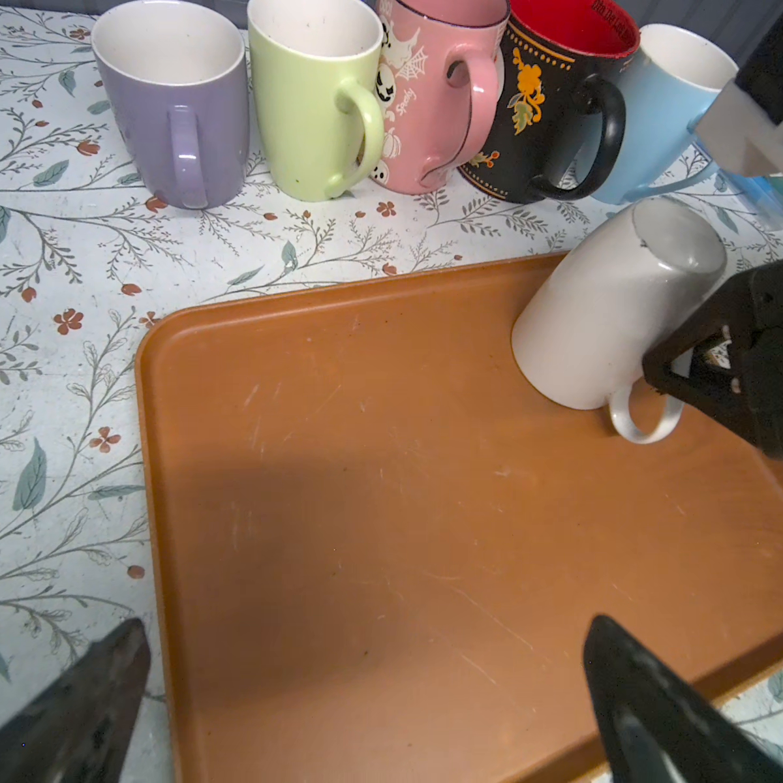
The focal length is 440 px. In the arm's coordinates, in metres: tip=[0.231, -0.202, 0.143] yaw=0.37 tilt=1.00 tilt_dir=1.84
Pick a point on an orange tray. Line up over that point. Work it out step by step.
Orange tray: pixel (402, 523)
Where the gripper would land: (319, 659)
Gap right in the picture ≈ 0.041 m
Gap up in the picture ≈ 0.059 m
Picture right, in the arm's axes = (cos(yaw), sin(yaw)) = (cos(0.37), sin(0.37)) = (0.932, 0.362)
Picture up, in the arm's axes = (-sin(yaw), cos(yaw)) = (-0.362, 0.932)
Move = gap right · picture right + gap up · picture up = 0.041 · (0.932, 0.362) + 0.059 · (-0.362, 0.932) = (0.017, 0.070) m
Goal = tip + move = (0.231, -0.202) + (0.017, 0.070) = (0.248, -0.132) m
Distance to move = √(0.017² + 0.070²) = 0.072 m
Lined up to begin with (within 0.02 m)? 0.072 ≥ 0.02, so no
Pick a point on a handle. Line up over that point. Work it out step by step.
Handle: pixel (184, 142)
Where the gripper would land: (319, 659)
Gap right in the picture ≈ -0.091 m
Gap up in the picture ≈ 0.237 m
Picture right, in the arm's axes = (cos(yaw), sin(yaw)) = (cos(0.37), sin(0.37)) = (0.932, 0.362)
Picture up, in the arm's axes = (-sin(yaw), cos(yaw)) = (-0.362, 0.932)
Move = gap right · picture right + gap up · picture up = -0.091 · (0.932, 0.362) + 0.237 · (-0.362, 0.932) = (-0.171, 0.188) m
Goal = tip + move = (0.231, -0.202) + (-0.171, 0.188) = (0.060, -0.014) m
Distance to move = √((-0.171)² + 0.188²) = 0.254 m
Lined up to begin with (within 0.02 m)? 0.254 ≥ 0.02, so no
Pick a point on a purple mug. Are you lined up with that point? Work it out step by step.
Purple mug: pixel (167, 47)
Where the gripper would land: (319, 659)
Gap right in the picture ≈ -0.121 m
Gap up in the picture ≈ 0.335 m
Picture right, in the arm's axes = (cos(yaw), sin(yaw)) = (cos(0.37), sin(0.37)) = (0.932, 0.362)
Picture up, in the arm's axes = (-sin(yaw), cos(yaw)) = (-0.362, 0.932)
Move = gap right · picture right + gap up · picture up = -0.121 · (0.932, 0.362) + 0.335 · (-0.362, 0.932) = (-0.234, 0.268) m
Goal = tip + move = (0.231, -0.202) + (-0.234, 0.268) = (-0.003, 0.066) m
Distance to move = √((-0.234)² + 0.268²) = 0.356 m
Lined up (within 0.02 m)? 0.356 ≥ 0.02, so no
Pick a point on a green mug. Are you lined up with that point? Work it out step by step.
Green mug: pixel (310, 123)
Where the gripper would land: (319, 659)
Gap right in the picture ≈ -0.022 m
Gap up in the picture ≈ 0.278 m
Picture right, in the arm's axes = (cos(yaw), sin(yaw)) = (cos(0.37), sin(0.37)) = (0.932, 0.362)
Picture up, in the arm's axes = (-sin(yaw), cos(yaw)) = (-0.362, 0.932)
Move = gap right · picture right + gap up · picture up = -0.022 · (0.932, 0.362) + 0.278 · (-0.362, 0.932) = (-0.121, 0.251) m
Goal = tip + move = (0.231, -0.202) + (-0.121, 0.251) = (0.110, 0.049) m
Distance to move = √((-0.121)² + 0.251²) = 0.279 m
Lined up (within 0.02 m)? 0.279 ≥ 0.02, so no
